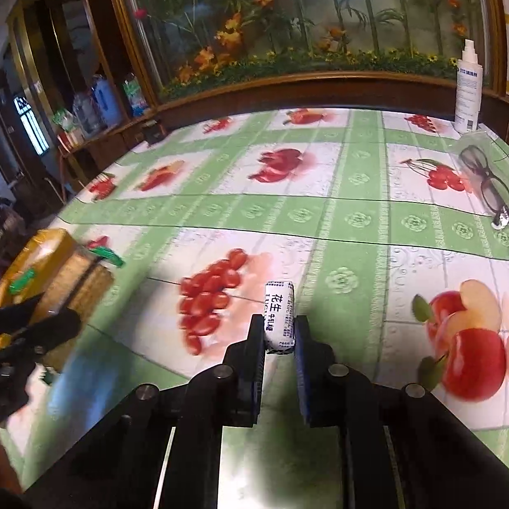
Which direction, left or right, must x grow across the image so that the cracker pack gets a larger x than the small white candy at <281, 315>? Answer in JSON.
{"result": "left"}
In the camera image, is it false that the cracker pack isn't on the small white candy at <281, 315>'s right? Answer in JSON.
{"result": "no"}
